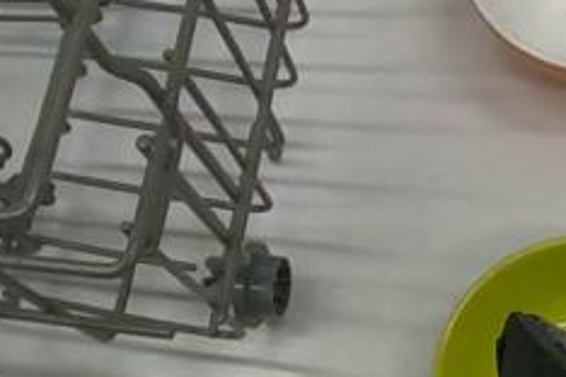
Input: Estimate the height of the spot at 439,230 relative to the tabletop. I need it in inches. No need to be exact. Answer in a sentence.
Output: It's 0 inches up.
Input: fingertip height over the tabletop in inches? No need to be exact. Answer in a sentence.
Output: The tips are 10 inches up.
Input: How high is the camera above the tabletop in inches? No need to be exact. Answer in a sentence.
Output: It's 16 inches up.
